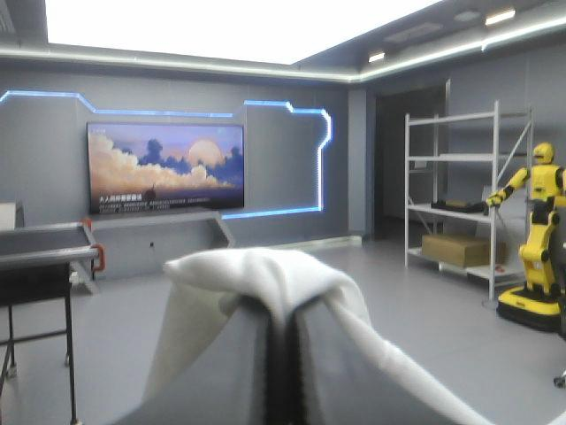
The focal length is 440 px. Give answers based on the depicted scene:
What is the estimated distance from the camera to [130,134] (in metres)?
4.901

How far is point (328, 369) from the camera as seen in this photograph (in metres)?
0.073

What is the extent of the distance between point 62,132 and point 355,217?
406.0cm

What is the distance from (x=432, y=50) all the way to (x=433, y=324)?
327.0cm

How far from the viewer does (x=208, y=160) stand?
17.373 feet

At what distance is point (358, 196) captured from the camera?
656.0 cm

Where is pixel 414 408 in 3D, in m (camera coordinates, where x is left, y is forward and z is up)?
(-0.019, 0.062, -0.030)

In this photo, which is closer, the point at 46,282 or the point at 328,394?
the point at 328,394

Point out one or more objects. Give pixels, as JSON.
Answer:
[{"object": "T-shirt", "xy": [256, 271]}]

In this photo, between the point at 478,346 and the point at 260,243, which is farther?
the point at 260,243

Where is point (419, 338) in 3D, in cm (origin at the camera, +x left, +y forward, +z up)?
(-112.8, 354.2, -119.0)

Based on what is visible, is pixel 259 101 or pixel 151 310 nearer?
pixel 151 310

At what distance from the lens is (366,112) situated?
648.0cm

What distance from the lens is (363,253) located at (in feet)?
20.031

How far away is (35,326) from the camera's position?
373.3 centimetres

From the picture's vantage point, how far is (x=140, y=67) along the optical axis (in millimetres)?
4978

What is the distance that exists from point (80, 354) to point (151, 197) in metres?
2.028

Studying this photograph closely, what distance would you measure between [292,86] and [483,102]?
2423mm
